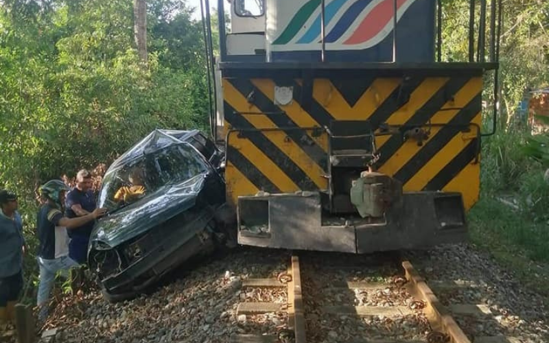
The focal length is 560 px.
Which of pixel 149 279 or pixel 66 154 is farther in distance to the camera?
pixel 66 154

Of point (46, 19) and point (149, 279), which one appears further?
point (46, 19)

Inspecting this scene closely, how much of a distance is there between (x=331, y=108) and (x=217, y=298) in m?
1.87

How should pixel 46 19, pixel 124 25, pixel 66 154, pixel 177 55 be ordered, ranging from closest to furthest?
pixel 46 19 → pixel 66 154 → pixel 124 25 → pixel 177 55

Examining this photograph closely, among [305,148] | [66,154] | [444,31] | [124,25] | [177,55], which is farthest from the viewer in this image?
[177,55]

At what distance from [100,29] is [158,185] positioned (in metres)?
10.9

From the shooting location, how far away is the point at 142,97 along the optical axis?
1277 cm

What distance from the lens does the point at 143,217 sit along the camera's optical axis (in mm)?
5316

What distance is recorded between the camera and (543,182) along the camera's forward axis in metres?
8.86

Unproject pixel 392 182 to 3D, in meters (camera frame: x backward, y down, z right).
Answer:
(-4.19, 0.08, 0.89)

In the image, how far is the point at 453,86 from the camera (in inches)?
193

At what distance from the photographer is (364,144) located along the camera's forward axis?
191 inches

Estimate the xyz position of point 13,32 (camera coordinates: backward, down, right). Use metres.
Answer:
(-9.49, -2.37, -4.45)

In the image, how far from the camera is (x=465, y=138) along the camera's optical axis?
5031 millimetres

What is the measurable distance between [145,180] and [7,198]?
4.78 ft

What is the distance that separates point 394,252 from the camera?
5223mm

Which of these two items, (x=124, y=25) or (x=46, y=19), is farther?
(x=124, y=25)

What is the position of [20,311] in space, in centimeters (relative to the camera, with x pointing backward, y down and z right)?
(-437, 110, -199)

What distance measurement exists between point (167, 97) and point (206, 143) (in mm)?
5477

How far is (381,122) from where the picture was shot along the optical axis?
4902mm

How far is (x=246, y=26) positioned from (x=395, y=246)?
3122 millimetres

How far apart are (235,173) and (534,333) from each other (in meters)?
2.67

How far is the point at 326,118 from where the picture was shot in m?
4.89
